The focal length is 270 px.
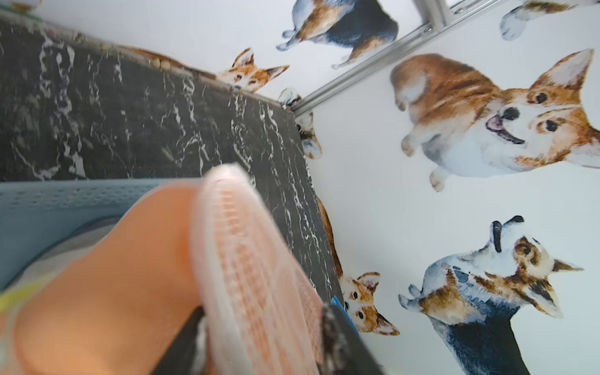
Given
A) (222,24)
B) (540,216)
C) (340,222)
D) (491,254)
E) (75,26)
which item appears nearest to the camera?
(75,26)

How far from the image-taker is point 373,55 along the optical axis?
0.716m

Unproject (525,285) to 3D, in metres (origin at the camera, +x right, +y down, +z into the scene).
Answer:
(0.431, 0.173, 0.601)

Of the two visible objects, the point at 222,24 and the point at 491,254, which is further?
the point at 491,254

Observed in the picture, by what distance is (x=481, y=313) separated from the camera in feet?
2.103

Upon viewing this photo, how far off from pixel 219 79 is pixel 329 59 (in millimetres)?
276

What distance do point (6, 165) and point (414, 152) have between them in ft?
2.423

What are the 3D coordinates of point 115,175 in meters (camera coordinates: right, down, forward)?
(-0.261, -0.017, 0.358)

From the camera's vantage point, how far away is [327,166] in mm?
829

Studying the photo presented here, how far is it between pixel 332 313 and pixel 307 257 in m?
0.595

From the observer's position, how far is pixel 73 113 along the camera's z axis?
0.332m

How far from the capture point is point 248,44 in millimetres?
530

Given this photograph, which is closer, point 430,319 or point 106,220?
point 106,220

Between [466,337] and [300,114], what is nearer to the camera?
[466,337]

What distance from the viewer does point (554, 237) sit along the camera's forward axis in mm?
575

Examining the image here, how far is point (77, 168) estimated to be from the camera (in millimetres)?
322

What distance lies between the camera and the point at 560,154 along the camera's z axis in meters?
0.563

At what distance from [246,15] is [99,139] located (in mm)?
312

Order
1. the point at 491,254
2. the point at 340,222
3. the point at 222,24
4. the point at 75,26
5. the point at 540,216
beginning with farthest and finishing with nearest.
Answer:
the point at 340,222 > the point at 491,254 > the point at 540,216 > the point at 222,24 > the point at 75,26

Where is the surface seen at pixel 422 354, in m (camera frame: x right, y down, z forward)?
(0.279, 0.360, 0.705)

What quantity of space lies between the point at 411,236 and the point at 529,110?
33.4 centimetres

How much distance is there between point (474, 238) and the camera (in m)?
0.642

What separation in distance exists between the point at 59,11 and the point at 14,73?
0.116m
